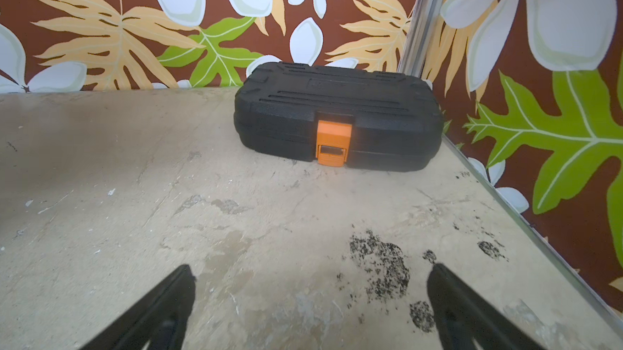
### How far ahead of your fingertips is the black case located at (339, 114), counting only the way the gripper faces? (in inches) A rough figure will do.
In the gripper's forward direction, the gap from the tips to the black case located at (339, 114) measures 7in.

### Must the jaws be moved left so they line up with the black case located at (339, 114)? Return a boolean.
False

